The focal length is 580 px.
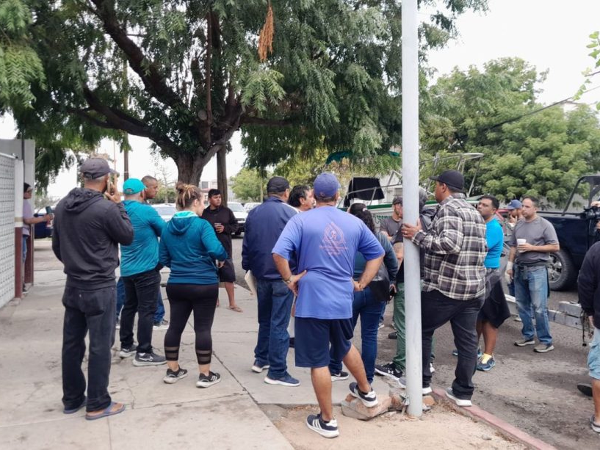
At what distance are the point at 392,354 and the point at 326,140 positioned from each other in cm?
440

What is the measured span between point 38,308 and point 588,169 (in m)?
20.7

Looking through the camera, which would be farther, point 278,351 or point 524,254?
point 524,254

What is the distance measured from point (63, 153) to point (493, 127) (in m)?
18.4

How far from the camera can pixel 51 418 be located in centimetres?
423

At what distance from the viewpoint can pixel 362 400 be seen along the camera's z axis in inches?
170

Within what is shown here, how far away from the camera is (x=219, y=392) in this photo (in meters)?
4.83

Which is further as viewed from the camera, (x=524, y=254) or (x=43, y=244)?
(x=43, y=244)

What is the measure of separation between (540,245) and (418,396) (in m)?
3.21

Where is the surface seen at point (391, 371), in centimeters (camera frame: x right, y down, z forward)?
(86, 138, 555)

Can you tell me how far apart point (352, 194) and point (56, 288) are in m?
7.97

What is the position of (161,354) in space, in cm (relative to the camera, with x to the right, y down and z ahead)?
(-144, 135, 605)

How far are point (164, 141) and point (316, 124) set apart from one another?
8.57 ft

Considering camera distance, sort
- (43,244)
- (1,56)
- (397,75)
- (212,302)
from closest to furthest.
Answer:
(212,302) < (1,56) < (397,75) < (43,244)

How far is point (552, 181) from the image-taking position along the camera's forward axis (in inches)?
885

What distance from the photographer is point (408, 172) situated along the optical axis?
4.33 m

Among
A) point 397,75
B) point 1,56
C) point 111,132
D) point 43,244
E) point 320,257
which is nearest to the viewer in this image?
point 320,257

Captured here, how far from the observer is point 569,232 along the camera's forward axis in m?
10.3

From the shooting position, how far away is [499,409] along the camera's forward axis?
4912 millimetres

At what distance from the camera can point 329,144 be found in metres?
9.86

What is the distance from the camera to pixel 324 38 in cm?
883

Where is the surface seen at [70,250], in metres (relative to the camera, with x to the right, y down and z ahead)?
(-1.64, 0.18, 4.14)
